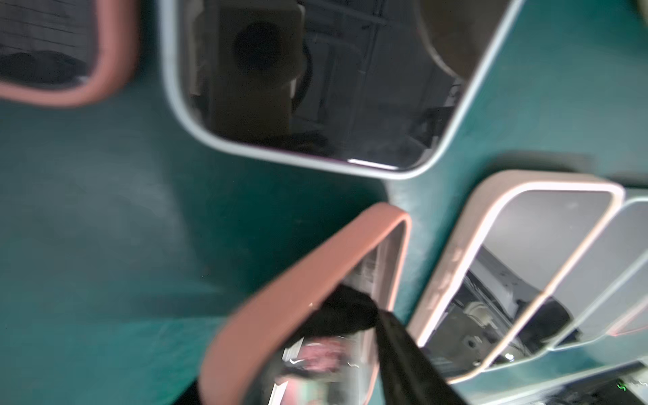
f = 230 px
<question>Depth of point (444,226) from the viewer? [centimeters] Leave out the unit.</question>
<answer>9.9</answer>
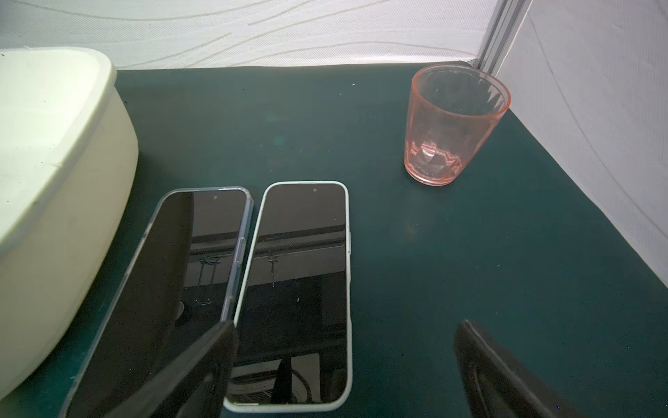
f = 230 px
<question>Depth of point (122,63) from the viewer? [centimeters] Leave out the unit.</question>
<answer>37.9</answer>
